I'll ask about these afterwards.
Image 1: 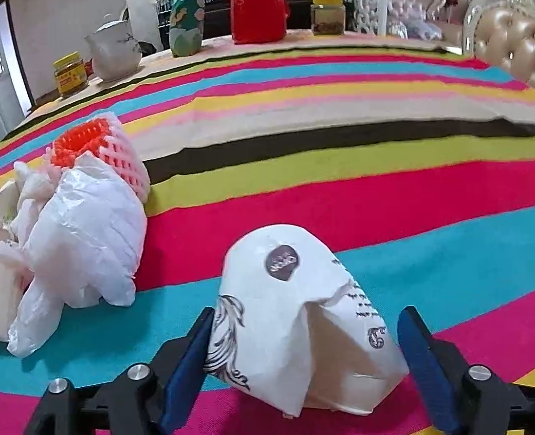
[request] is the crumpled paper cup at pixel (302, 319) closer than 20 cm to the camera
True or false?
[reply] true
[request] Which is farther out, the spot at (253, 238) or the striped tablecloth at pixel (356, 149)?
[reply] the striped tablecloth at pixel (356, 149)
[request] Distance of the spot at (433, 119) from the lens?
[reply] approx. 28.8 cm
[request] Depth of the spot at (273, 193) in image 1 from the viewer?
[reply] approx. 21.7 cm
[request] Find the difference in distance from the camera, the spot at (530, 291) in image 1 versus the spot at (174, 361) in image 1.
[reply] approx. 4.3 cm
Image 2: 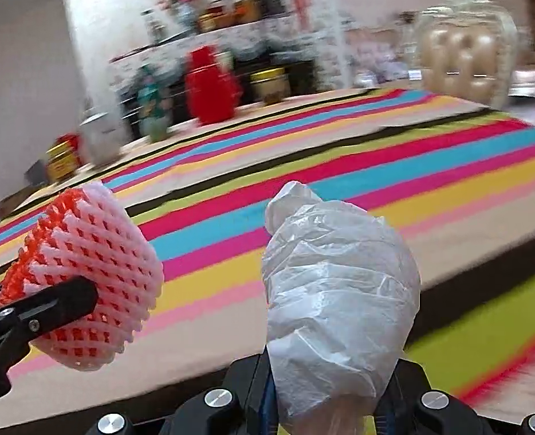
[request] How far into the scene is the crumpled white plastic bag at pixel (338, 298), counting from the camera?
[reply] approx. 8.9 cm
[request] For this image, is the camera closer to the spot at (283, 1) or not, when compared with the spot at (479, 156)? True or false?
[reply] false
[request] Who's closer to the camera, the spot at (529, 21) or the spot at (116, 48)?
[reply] the spot at (116, 48)
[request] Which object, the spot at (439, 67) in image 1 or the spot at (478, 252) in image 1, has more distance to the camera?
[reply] the spot at (439, 67) in image 1
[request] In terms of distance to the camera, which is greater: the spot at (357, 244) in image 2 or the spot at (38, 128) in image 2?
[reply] the spot at (38, 128) in image 2
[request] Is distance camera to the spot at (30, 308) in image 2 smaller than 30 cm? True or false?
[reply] true
